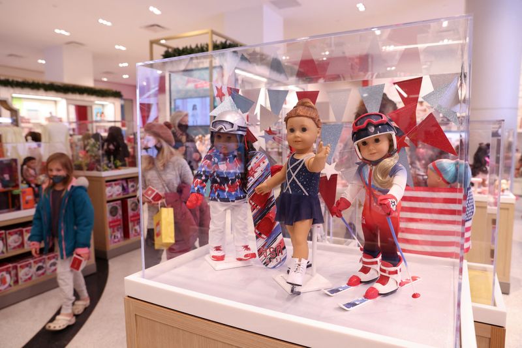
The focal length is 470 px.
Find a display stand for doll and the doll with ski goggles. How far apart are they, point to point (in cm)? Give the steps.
Display stand for doll: pixel (308, 279), depth ≈ 124.2 cm
Doll with ski goggles: pixel (377, 200), depth ≈ 118.4 cm
Difference in the image plane ≈ 26.8 cm
Depth difference = 124.2 - 118.4 = 5.8 cm
Straight-line distance = √(difference in the image plane² + depth difference²) = √(26.8² + 5.8²) = 27.4 cm
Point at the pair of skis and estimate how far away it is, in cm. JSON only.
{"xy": [363, 299], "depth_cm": 114.4}
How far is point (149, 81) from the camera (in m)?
1.390
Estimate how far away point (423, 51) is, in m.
1.119
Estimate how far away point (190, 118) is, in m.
1.504
